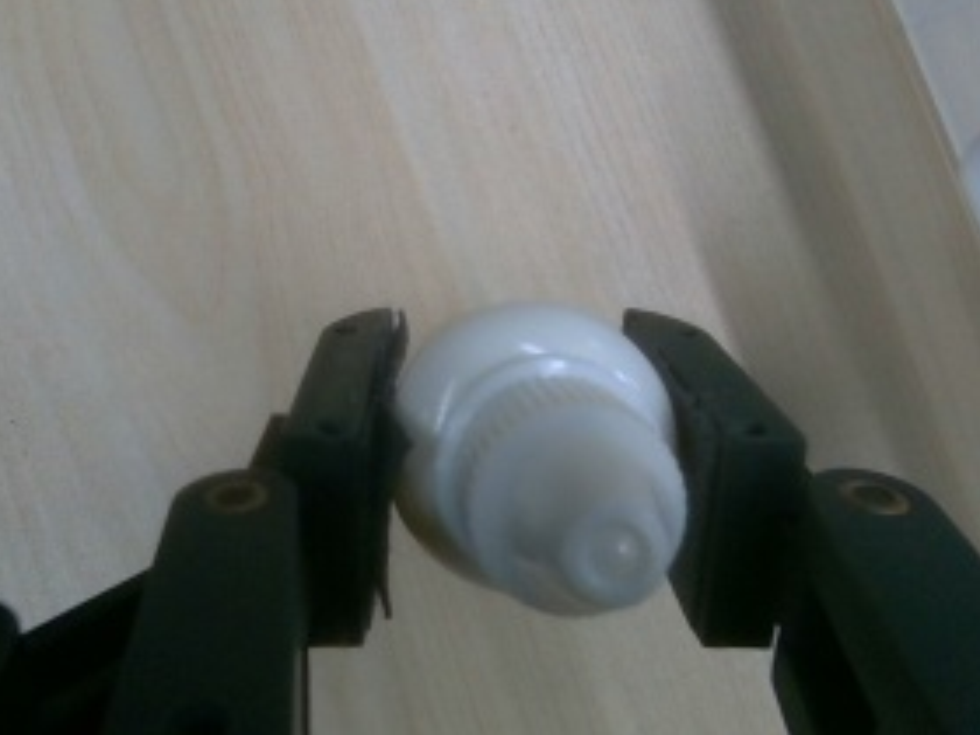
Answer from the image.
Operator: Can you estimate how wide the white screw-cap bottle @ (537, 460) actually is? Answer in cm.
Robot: Best guess: 2.9 centimetres.
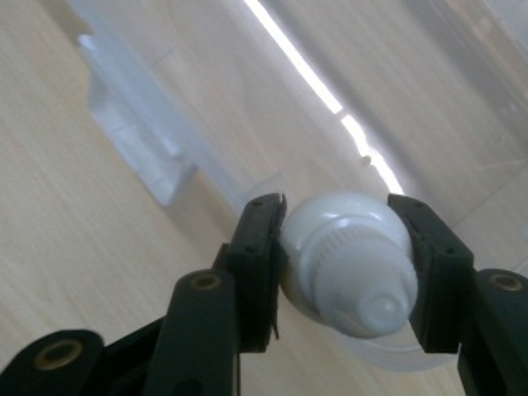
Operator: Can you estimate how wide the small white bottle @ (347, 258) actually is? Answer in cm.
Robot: Best guess: 2.9 centimetres.
